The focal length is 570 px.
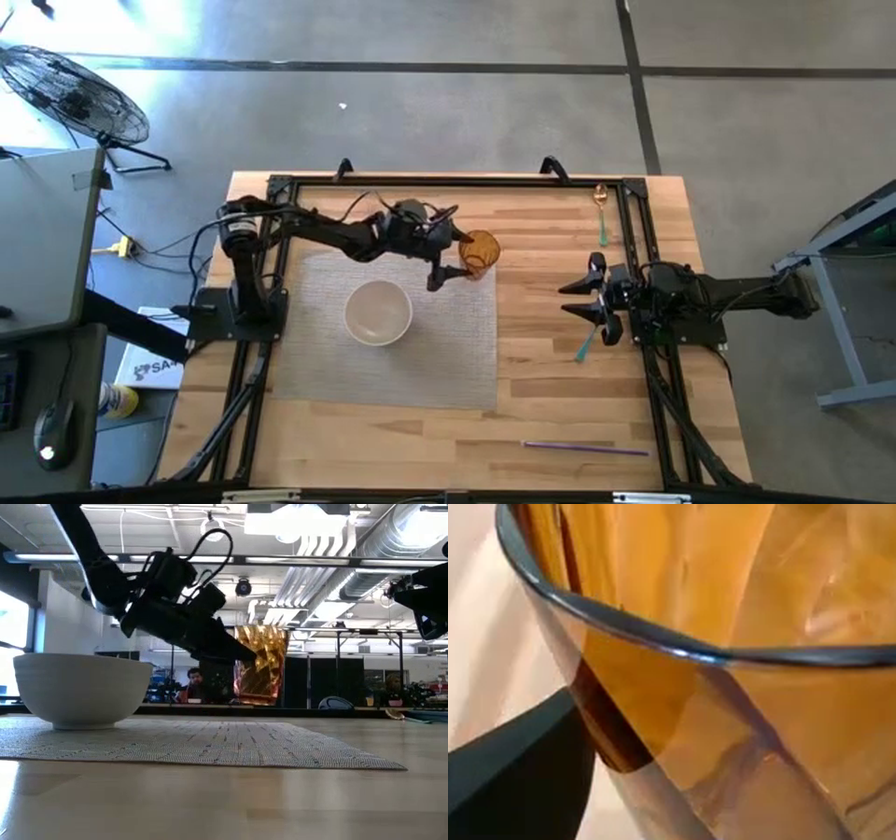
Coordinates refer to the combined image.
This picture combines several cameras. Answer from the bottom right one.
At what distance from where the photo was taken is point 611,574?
123mm

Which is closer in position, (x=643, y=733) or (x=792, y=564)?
(x=643, y=733)

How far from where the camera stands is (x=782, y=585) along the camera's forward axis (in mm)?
146

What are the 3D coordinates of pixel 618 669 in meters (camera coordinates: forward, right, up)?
(0.067, -0.006, 0.000)

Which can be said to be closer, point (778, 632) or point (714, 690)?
point (714, 690)

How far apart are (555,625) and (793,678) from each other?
3.1 centimetres

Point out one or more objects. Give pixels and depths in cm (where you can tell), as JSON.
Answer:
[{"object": "glass", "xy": [803, 635]}, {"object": "outer wall", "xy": [599, 740], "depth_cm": 8.7}]

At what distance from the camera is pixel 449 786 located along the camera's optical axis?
7.2 centimetres

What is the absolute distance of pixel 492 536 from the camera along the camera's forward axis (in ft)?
1.113

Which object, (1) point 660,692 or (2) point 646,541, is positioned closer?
(1) point 660,692

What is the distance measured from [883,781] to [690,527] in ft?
0.276

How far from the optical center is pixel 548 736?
0.088 m

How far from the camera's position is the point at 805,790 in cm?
7.2

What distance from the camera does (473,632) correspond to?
0.286 m

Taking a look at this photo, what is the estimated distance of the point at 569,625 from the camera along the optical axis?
2.69 inches

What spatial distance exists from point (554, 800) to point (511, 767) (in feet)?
0.047

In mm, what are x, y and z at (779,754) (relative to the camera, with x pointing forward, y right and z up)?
(67, 13, -10)

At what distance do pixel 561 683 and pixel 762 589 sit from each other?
135mm
